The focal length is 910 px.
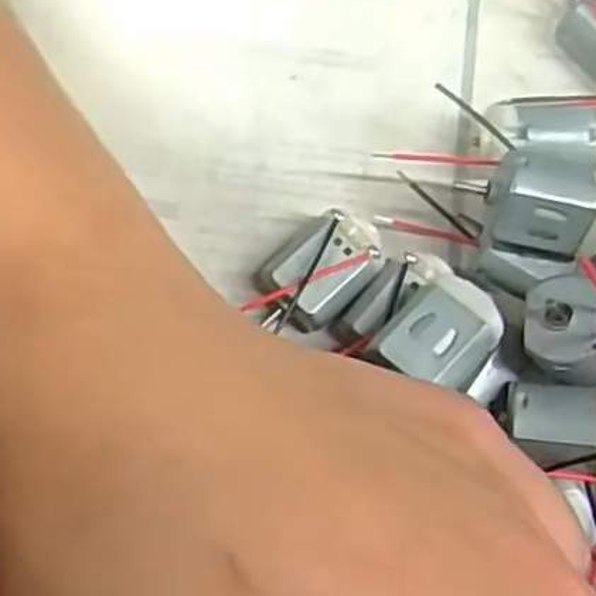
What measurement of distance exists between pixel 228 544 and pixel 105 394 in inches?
1.06

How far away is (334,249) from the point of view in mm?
209

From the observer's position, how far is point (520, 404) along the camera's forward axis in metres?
0.193

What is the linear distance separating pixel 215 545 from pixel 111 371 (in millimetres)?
29

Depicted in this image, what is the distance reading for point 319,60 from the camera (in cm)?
23.4

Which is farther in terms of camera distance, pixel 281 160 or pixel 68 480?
pixel 281 160

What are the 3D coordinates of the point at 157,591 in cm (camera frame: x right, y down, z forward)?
(-1.8, 3.7, 11.4)

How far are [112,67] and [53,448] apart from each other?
5.53 inches

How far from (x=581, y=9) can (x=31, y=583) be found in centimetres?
18.5

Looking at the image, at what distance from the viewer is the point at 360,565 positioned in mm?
119

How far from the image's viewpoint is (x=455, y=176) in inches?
9.04

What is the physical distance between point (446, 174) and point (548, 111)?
0.093ft

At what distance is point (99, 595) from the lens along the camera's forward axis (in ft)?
0.378

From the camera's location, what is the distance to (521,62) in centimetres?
23.8

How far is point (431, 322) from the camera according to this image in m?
0.188

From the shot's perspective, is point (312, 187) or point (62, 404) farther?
point (312, 187)

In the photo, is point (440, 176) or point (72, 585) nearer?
point (72, 585)

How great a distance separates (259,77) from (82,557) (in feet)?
0.488

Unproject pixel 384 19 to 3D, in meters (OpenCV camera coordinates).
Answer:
(0.022, -0.073, 0.238)

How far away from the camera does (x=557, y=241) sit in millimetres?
199

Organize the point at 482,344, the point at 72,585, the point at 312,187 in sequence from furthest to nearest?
the point at 312,187 → the point at 482,344 → the point at 72,585

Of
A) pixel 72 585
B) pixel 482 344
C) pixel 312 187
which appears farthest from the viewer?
pixel 312 187

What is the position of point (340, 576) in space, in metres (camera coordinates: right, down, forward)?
(0.005, 0.036, 0.118)
